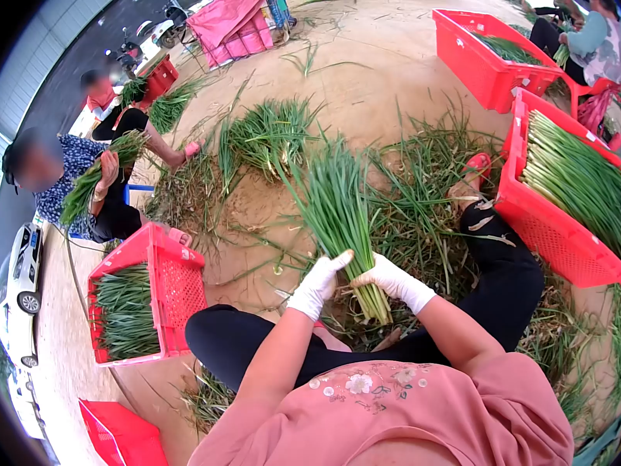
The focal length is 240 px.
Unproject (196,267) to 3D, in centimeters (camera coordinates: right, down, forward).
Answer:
(-45.1, 13.5, 85.5)

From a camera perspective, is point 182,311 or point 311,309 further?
point 182,311

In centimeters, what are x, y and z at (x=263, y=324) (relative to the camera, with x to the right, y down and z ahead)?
(-11.0, 20.6, 50.9)

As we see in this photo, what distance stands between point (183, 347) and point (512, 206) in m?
0.996

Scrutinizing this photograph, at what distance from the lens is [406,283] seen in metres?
0.407

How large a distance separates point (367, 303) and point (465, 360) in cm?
23.3

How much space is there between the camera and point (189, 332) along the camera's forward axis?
433mm

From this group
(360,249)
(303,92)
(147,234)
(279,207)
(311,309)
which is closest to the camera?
(311,309)

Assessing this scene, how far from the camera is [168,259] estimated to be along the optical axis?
715mm

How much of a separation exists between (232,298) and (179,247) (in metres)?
0.263

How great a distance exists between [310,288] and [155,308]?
446 millimetres

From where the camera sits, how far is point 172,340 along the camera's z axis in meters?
0.534

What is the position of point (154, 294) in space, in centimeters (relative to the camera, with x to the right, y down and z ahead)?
(-43.3, 16.6, 54.0)

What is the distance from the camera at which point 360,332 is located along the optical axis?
0.612 m

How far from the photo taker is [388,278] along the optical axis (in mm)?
424

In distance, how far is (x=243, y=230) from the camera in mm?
891

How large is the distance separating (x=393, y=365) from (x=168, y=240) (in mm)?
728

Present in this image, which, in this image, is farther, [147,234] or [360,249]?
[147,234]

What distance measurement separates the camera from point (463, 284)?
0.571 meters

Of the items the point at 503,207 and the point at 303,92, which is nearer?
the point at 503,207

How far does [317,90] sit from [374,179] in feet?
1.987

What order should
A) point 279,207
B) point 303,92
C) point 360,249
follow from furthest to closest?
point 303,92 > point 279,207 > point 360,249

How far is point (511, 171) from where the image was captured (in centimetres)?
37.1
